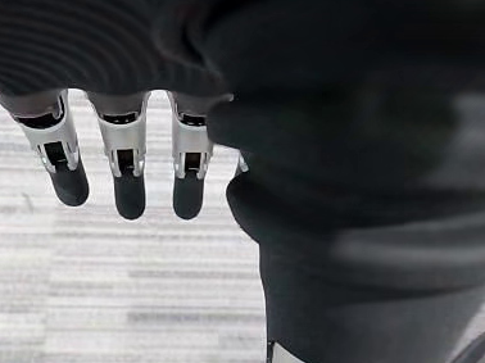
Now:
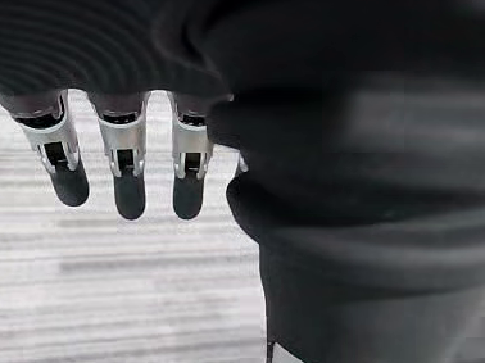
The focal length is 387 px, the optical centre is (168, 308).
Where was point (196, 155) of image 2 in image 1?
on the gripper
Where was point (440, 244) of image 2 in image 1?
on the gripper
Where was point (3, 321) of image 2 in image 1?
out of view
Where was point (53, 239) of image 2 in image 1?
[123, 288]
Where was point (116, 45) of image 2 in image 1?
on the gripper
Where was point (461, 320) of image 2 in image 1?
on the gripper
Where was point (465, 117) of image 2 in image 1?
on the gripper
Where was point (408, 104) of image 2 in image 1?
on the gripper
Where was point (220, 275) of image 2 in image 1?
hidden
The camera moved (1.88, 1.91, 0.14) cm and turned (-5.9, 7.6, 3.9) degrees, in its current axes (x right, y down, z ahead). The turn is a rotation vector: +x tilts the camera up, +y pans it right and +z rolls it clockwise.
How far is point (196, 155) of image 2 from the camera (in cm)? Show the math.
In image 1: it moves with the camera, so can't triangulate
Depth: about 16.6 cm
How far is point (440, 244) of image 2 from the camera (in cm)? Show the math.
In image 1: it moves with the camera, so can't triangulate
Depth: about 5.9 cm
